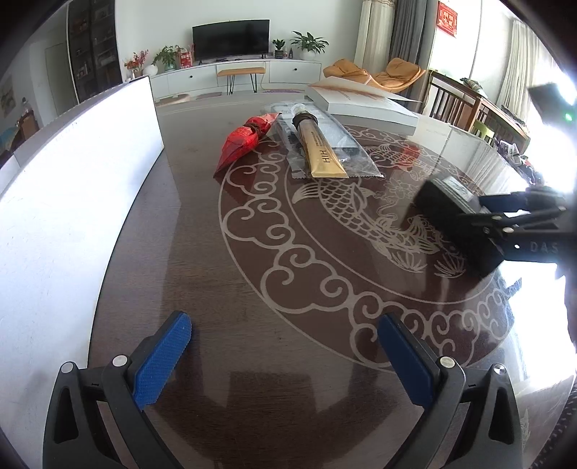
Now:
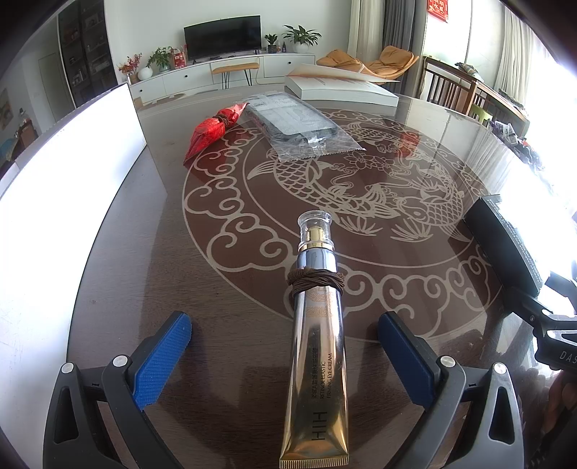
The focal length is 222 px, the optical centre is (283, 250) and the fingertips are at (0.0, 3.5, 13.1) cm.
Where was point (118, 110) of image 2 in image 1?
[137, 106]
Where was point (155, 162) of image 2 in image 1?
[173, 170]
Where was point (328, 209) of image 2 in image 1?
[379, 244]
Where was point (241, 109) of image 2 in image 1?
[273, 119]
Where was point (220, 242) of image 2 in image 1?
[275, 278]
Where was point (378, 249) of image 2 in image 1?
[426, 286]
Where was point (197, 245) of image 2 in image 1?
[248, 280]
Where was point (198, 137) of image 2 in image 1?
[232, 148]
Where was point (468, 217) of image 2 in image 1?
[489, 249]
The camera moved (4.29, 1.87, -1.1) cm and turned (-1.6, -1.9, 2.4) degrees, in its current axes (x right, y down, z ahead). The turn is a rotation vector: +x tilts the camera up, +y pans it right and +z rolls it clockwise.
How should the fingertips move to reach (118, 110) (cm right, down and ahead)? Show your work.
In image 1: (137, 106)
Lens distortion: too large to triangulate
Depth by eye ≈ 16.1 cm
Right of the camera ≈ -18.6 cm
Down from the camera ≈ -15.8 cm
Offset = (right, down, depth) - fingertips = (-18.6, -15.8, 16.1) - (0.0, 3.5, 13.1) = (-18.6, -19.3, 3.0) cm
Between the fingers? no
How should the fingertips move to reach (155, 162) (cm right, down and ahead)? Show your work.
In image 1: (173, 170)
Lens distortion: too large to triangulate
Depth by eye ≈ 21.3 cm
Right of the camera ≈ -14.9 cm
Down from the camera ≈ -10.2 cm
Offset = (right, down, depth) - fingertips = (-14.9, -10.2, 21.3) - (0.0, 3.5, 13.1) = (-14.9, -13.7, 8.2) cm
Between the fingers? no
